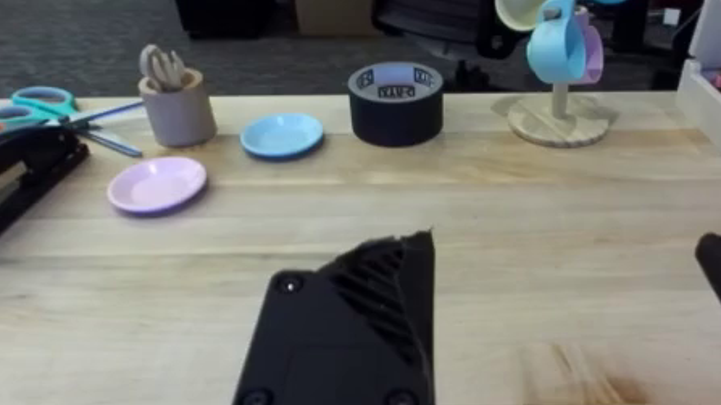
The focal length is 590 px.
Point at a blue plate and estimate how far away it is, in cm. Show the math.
Location: (283, 134)
Opposite edges: (241, 135), (321, 135)
Size in the image = 321 - 241 = 80 px
Real size ≈ 7.9 cm
Depth = focal length · real size / size in the image = 590 · 7.9 / 80 = 58.3 cm
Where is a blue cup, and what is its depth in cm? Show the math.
Location: (558, 36)
Opposite edges: (529, 38), (584, 38)
Size in the image = 584 - 529 = 55 px
Real size ≈ 5.1 cm
Depth = focal length · real size / size in the image = 590 · 5.1 / 55 = 54.7 cm
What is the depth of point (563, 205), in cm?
49.1
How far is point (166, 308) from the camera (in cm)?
40.0
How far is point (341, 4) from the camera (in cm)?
295.4
